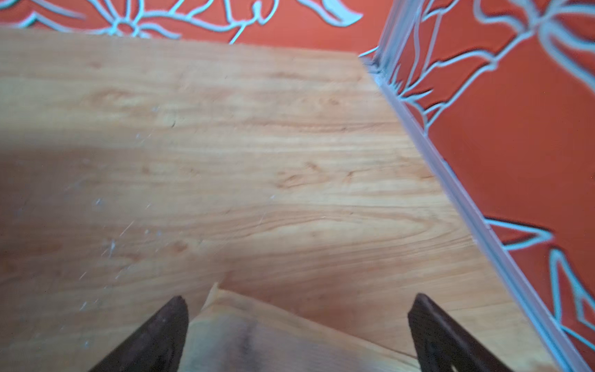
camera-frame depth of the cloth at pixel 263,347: 15.1 cm.
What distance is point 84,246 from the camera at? 17.2 cm.
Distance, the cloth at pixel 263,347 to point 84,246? 14.5 cm.
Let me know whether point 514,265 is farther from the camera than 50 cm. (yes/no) No.
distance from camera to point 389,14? 41.4 cm.
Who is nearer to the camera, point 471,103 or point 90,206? Point 90,206.
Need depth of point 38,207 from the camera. 18.4 cm.
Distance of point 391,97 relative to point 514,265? 30.7 cm.
